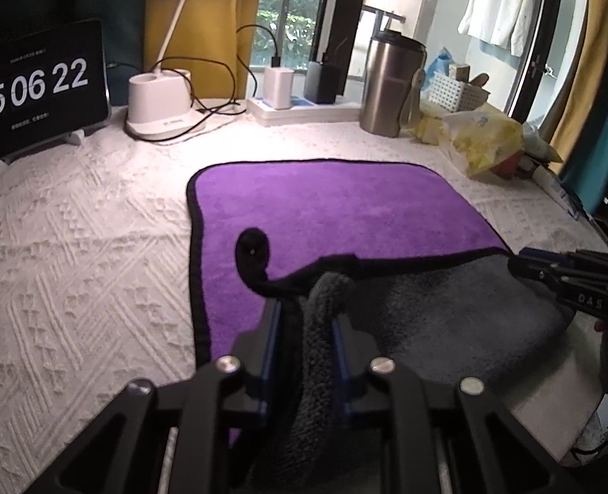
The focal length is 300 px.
Give the depth of the spot at (x=237, y=291) relative to the camera.
17.6 centimetres
How far are the spot at (x=447, y=199) and the spot at (x=294, y=36) from each other?
229.0 centimetres
The purple towel at (x=332, y=205) — depth? If it isn't there, say 'not visible'.
26.2 centimetres
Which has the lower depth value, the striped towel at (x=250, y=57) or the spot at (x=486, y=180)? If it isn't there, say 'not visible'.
not visible
